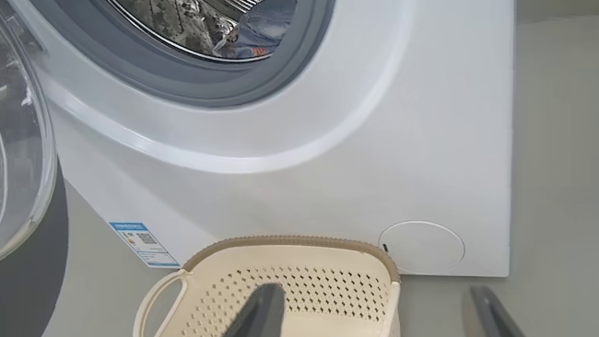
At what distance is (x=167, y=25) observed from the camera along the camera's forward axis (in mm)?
592

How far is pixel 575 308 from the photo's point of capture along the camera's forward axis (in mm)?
464

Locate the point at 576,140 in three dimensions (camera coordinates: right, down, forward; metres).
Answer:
(0.420, -0.045, 0.657)

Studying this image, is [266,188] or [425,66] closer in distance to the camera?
[425,66]

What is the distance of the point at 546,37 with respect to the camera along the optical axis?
0.892 metres

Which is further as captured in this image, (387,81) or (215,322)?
(215,322)

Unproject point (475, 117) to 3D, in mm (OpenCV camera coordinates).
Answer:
(151, -44, 386)

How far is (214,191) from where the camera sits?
1.866 ft

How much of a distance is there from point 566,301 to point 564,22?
0.673 meters

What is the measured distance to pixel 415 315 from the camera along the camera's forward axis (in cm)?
53.3

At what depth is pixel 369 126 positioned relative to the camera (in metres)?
0.429

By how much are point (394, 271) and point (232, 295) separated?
24.8 centimetres

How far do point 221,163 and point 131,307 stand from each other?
1.092ft

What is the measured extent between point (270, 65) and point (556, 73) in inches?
23.81

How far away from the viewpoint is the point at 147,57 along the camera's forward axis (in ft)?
1.719

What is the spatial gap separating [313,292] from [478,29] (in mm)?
371

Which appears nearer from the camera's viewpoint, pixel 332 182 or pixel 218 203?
pixel 332 182

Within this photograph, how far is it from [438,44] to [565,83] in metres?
0.545

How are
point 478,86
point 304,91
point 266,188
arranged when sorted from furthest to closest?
1. point 266,188
2. point 304,91
3. point 478,86

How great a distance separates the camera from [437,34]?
352 mm

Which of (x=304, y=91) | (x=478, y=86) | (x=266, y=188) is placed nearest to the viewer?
(x=478, y=86)

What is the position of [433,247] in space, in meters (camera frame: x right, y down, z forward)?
(0.155, 0.092, 0.514)

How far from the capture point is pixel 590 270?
49.3cm
